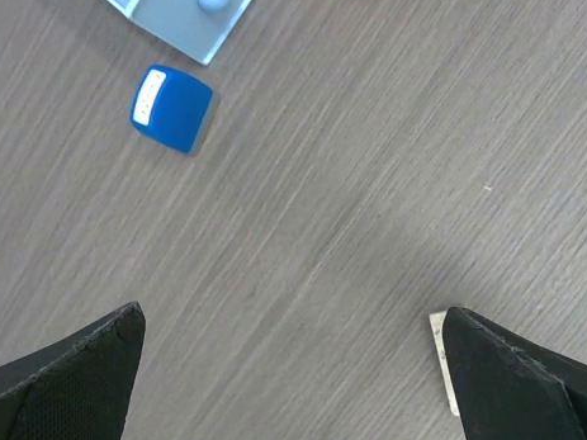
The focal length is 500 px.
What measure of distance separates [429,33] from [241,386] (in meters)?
0.231

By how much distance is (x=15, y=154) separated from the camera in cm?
37.1

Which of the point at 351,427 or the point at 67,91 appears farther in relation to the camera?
the point at 67,91

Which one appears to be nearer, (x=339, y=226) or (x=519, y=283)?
(x=519, y=283)

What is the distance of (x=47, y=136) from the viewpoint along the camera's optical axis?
36.2 centimetres

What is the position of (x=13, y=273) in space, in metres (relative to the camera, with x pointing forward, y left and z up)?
(0.363, 0.203, -0.039)

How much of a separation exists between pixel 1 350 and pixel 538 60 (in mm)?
397

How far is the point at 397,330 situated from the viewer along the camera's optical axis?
0.271 metres

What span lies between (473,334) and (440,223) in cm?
15.3

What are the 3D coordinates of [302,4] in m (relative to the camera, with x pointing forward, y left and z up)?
(0.307, -0.006, 0.129)

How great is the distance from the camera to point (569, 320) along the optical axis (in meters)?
0.243

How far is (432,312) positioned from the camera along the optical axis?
0.871 ft

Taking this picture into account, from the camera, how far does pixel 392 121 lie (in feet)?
0.927

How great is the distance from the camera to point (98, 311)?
33.6cm

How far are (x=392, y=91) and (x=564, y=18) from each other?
0.309 ft

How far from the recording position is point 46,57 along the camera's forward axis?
0.369m

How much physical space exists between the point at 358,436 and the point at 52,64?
0.327 m

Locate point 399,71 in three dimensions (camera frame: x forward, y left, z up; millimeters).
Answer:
(284, -60, 83)

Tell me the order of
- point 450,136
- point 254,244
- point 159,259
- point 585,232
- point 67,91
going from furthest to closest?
1. point 67,91
2. point 159,259
3. point 254,244
4. point 450,136
5. point 585,232

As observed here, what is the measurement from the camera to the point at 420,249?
0.271 meters

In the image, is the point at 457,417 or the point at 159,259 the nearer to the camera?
the point at 457,417

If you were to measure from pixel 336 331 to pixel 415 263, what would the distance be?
59 millimetres

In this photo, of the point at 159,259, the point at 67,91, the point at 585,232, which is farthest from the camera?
the point at 67,91
